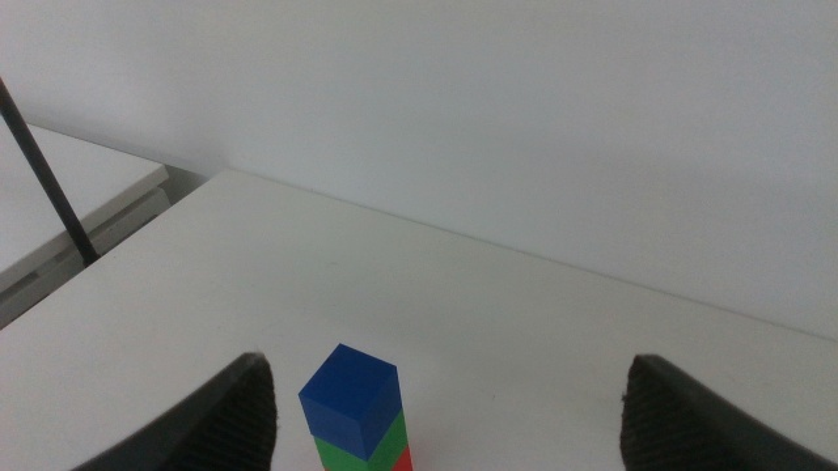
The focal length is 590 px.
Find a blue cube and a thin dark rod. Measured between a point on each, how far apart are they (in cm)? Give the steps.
Blue cube: at (350, 395), depth ≈ 38.9 cm
Thin dark rod: at (47, 170), depth ≈ 75.0 cm
Difference in the image plane ≈ 46.2 cm
Depth difference = 75.0 - 38.9 = 36.1 cm
Distance = sqrt(difference in the image plane^2 + depth difference^2) = sqrt(46.2^2 + 36.1^2) = 58.6 cm
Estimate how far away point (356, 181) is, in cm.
81.2
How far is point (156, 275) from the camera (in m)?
0.716
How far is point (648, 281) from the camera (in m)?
0.668
